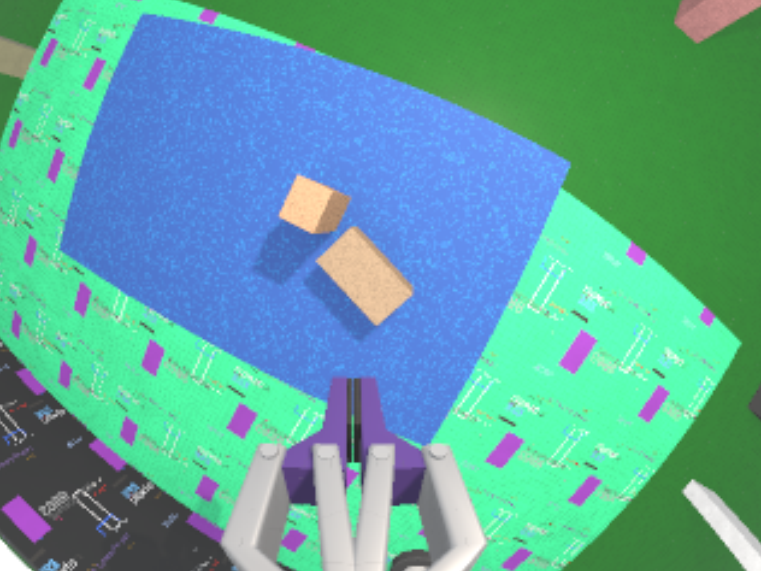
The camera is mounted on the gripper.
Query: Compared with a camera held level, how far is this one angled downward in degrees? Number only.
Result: 80
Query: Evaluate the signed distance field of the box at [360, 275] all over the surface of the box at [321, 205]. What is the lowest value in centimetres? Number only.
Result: 1.5
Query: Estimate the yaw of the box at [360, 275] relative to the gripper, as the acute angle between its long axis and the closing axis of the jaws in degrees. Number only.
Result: 46
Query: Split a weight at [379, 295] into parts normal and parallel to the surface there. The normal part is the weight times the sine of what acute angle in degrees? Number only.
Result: 90
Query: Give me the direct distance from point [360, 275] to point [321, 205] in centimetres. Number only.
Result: 10.1
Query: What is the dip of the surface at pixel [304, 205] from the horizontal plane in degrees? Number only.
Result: 0
